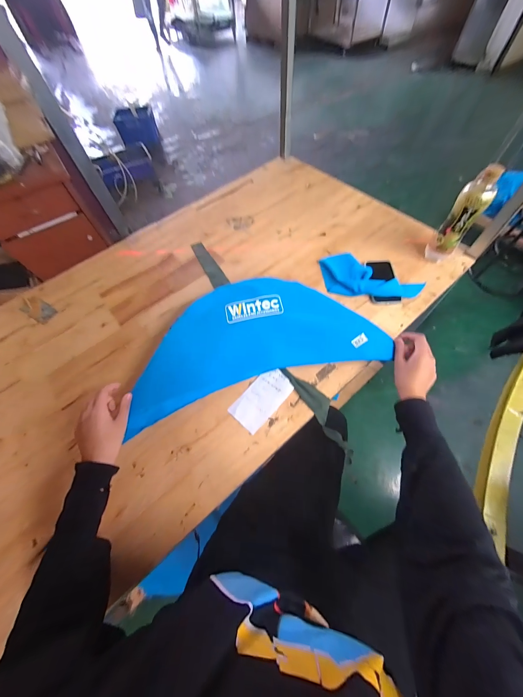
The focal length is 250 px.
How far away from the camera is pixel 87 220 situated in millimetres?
1399

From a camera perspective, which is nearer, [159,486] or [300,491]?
[159,486]

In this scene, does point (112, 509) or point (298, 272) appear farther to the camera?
point (298, 272)

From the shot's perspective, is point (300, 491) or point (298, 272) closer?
point (300, 491)

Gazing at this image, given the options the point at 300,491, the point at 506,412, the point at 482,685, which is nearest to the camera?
the point at 482,685

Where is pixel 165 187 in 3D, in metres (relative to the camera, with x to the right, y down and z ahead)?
(-0.920, -1.546, 2.378)

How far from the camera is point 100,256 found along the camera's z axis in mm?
790

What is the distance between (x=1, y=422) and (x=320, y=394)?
69.1 cm

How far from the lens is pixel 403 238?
28.63 inches

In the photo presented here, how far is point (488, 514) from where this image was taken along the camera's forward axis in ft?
1.68

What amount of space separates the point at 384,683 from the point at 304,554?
266mm

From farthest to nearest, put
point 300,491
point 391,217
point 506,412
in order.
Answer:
1. point 391,217
2. point 506,412
3. point 300,491

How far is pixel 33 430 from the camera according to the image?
52.6cm

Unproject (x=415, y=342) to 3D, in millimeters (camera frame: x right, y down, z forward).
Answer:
(308, -11, 495)

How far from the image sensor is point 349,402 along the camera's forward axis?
1327 millimetres

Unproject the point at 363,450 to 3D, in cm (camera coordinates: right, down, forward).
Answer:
(51.3, 51.3, 124.9)

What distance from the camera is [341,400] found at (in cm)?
122.5

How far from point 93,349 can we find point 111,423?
251 mm

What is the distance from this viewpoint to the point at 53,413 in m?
0.54

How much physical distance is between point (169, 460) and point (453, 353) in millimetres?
1558

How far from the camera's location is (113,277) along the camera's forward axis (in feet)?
2.44

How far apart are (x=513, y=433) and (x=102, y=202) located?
100.10 inches

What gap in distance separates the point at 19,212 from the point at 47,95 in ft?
2.31
